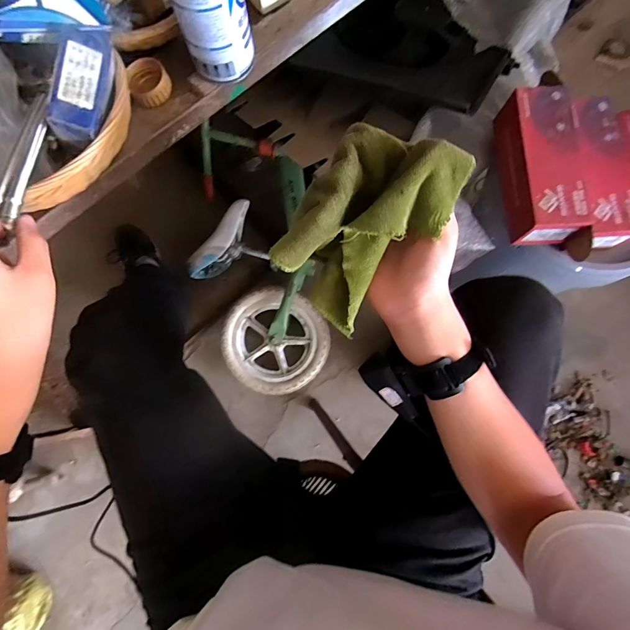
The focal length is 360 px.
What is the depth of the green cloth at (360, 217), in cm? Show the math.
Endpoints: (446, 141), (324, 317)
True size ≈ 17.1 cm
Apparent size = √((446 - 324)² + (317 - 141)²) = 214 px
Distance from the camera = focal length · true size / apparent size = 360 · 17.1 / 214 = 28.8 cm
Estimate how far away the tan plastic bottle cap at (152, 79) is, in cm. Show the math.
Endpoints: (149, 57), (149, 108)
True size ≈ 5.5 cm
Apparent size = 108 - 57 = 51 px
Distance from the camera = focal length · true size / apparent size = 360 · 5.5 / 51 = 38.8 cm
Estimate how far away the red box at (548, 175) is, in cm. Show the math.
Endpoints: (524, 87), (550, 245)
True size ≈ 24.2 cm
Apparent size = √((550 - 524)² + (245 - 87)²) = 160 px
Distance from the camera = focal length · true size / apparent size = 360 · 24.2 / 160 = 54.5 cm
